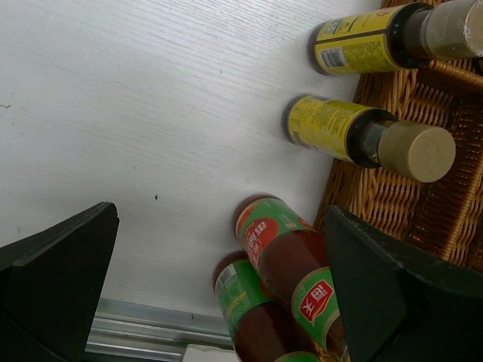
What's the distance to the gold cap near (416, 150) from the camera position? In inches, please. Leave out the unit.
6.9
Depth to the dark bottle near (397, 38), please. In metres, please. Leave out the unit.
0.208
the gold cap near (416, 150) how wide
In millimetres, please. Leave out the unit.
25
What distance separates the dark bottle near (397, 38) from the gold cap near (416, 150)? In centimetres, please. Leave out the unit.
7.2
